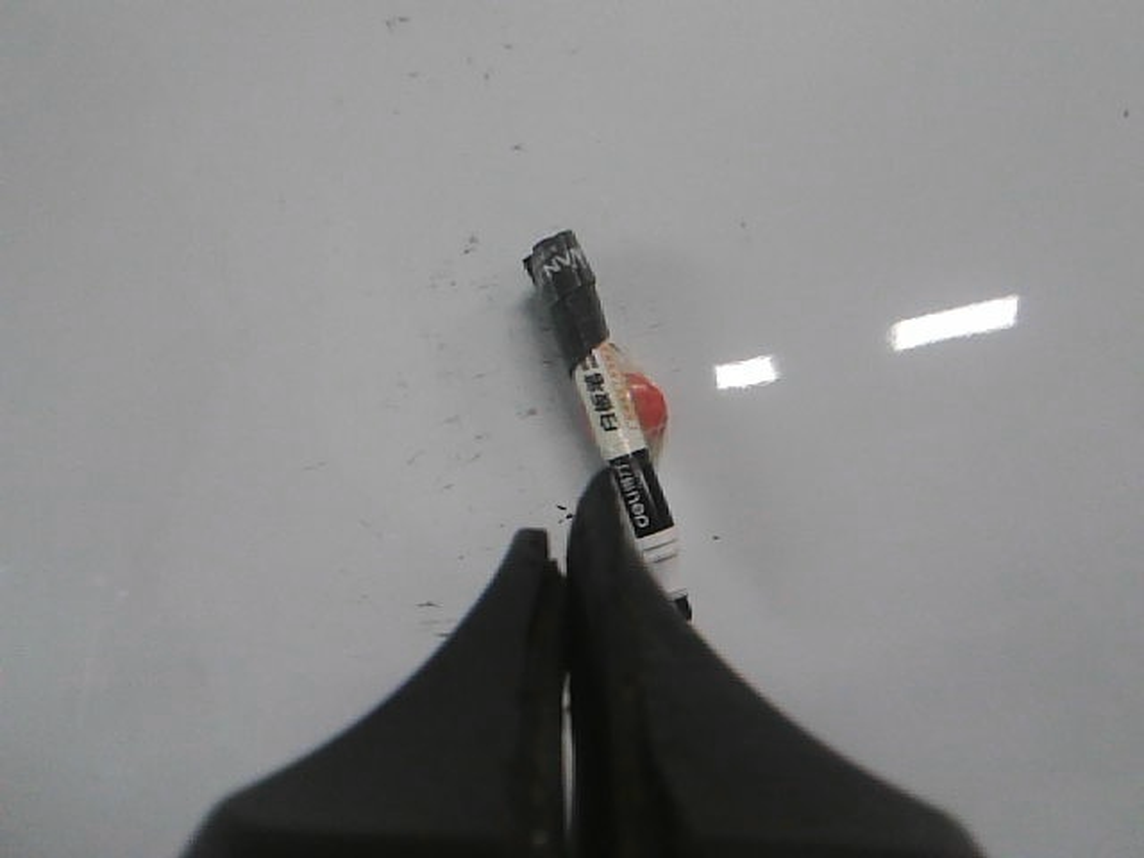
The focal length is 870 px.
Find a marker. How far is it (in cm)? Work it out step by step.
Location: (558, 267)
Endpoints: (554, 236), (679, 547)
Apparent size = √((679 - 554)² + (547 - 236)²) = 335 px
True size ≈ 11.7 cm
Depth = focal length · true size / apparent size = 870 · 11.7 / 335 = 30.4 cm
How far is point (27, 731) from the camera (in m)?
0.340
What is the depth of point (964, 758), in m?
0.292
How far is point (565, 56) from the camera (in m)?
0.338
